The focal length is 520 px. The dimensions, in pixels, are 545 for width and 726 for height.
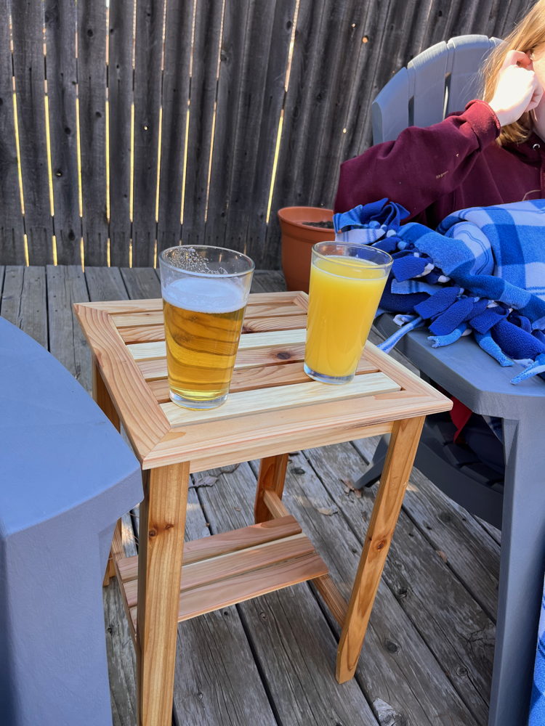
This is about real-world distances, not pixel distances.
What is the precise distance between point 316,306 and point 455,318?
278 mm

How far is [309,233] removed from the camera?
97.1 inches

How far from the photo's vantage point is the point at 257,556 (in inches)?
41.2

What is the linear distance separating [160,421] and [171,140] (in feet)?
7.59

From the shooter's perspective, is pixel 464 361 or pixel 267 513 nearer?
pixel 464 361

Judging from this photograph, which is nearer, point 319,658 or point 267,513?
point 319,658

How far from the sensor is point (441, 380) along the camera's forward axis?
31.7 inches

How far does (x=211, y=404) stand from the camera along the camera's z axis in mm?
647

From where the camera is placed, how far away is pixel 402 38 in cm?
269

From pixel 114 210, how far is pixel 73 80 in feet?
1.93

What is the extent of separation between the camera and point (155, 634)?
71 cm

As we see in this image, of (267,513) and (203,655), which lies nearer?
(203,655)

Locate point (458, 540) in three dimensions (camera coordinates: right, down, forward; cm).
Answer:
(52, 50, 146)

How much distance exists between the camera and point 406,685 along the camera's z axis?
1.07 meters

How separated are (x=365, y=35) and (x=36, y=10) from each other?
5.03 ft

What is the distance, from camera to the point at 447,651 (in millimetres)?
1146

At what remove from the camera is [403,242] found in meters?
0.94

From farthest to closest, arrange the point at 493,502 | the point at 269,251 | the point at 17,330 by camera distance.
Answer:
1. the point at 269,251
2. the point at 493,502
3. the point at 17,330

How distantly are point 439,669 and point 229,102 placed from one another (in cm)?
249

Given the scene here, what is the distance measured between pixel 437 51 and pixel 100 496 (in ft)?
4.66

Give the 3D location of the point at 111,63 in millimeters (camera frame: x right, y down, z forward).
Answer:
(-729, -1358, 2352)

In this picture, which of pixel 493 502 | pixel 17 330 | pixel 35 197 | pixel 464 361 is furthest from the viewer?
pixel 35 197

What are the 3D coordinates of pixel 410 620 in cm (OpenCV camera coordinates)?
(32, 60, 120)
